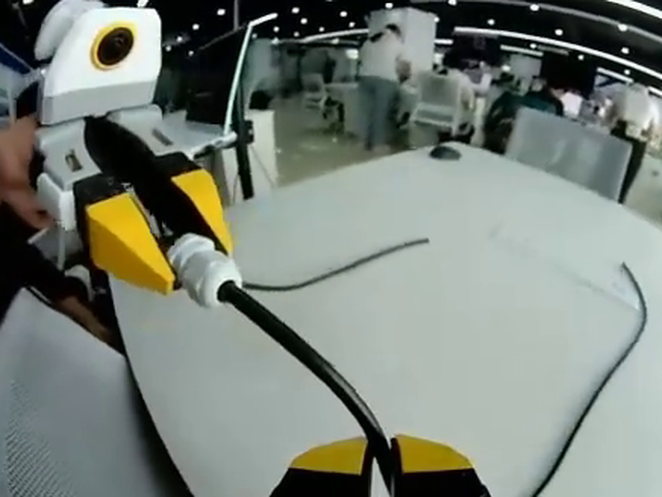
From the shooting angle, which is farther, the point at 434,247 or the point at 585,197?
the point at 585,197

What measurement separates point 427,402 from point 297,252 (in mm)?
307

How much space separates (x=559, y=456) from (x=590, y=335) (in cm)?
19.7

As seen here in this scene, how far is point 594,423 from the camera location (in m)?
0.206

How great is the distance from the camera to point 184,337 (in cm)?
35.6

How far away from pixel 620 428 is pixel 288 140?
4.498 m

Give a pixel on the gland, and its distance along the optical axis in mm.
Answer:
[202,268], 104 mm

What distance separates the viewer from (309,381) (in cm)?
29.9

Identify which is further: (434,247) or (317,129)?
(317,129)

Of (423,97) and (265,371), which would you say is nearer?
(265,371)

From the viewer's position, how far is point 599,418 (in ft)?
0.686

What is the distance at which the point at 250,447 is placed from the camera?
23.7 cm

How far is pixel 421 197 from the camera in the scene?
0.675 metres

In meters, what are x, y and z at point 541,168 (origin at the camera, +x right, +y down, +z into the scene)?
(0.721, -0.301, 0.923)

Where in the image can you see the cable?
[303, 352]

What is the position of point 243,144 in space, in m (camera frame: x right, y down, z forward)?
(-0.222, -0.260, 0.752)

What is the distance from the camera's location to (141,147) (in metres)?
0.134

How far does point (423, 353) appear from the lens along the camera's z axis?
0.319 m

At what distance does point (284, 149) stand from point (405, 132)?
4.981ft
